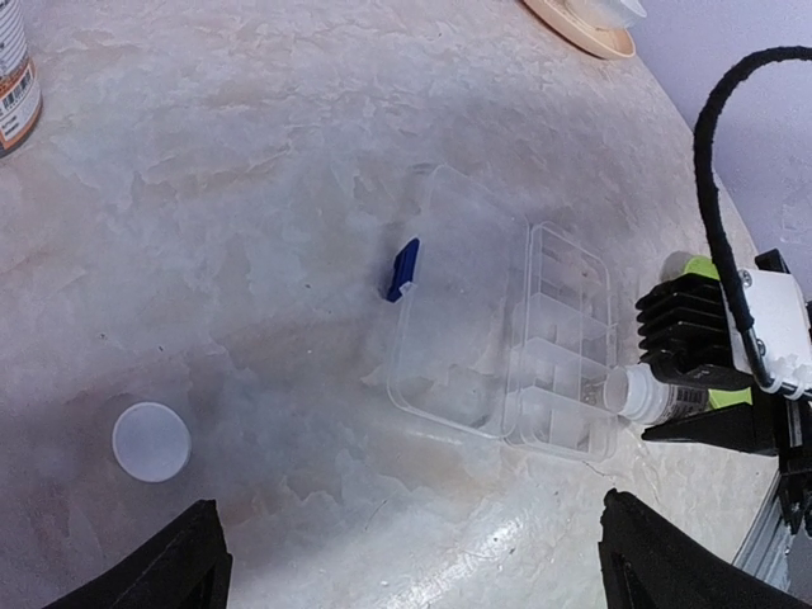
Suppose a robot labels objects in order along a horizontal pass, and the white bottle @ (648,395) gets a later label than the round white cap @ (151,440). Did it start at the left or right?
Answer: left
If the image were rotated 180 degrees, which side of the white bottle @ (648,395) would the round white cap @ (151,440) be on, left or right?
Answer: right
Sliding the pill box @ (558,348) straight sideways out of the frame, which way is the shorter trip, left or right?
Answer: right
